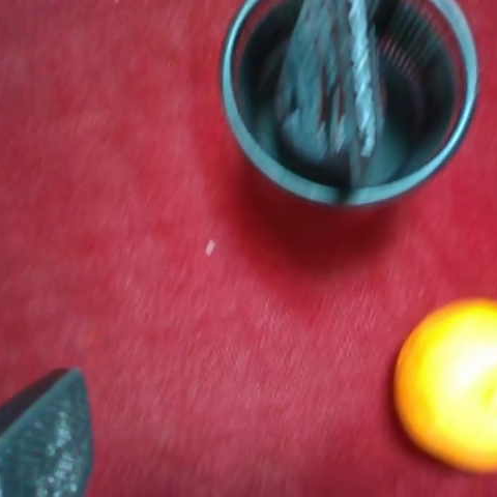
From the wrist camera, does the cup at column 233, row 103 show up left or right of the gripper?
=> Left
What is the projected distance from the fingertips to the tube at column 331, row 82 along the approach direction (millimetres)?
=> 107 millimetres
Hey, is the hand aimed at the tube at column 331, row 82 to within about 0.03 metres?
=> No
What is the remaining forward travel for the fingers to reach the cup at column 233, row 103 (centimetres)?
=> 11.7 centimetres
